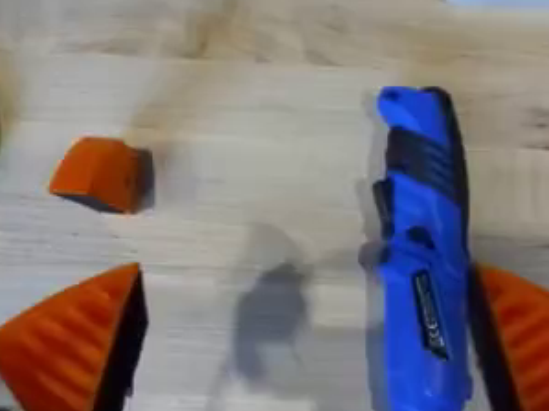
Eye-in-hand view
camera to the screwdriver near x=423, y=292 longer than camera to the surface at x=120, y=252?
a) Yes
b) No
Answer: b
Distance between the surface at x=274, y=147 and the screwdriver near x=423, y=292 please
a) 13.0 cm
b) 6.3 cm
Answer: a
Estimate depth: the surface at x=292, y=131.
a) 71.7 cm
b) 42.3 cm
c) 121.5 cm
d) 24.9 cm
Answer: b
